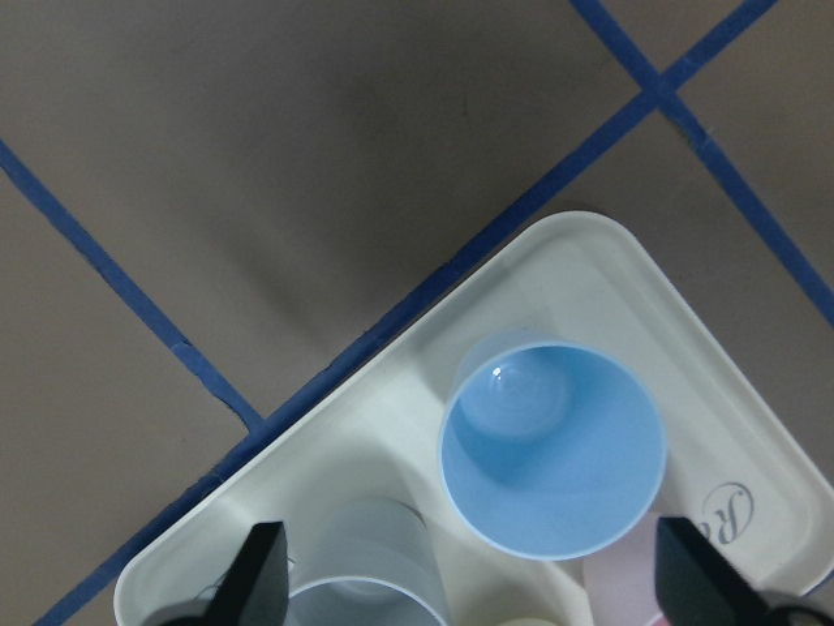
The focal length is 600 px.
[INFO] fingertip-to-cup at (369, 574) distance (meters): 0.070
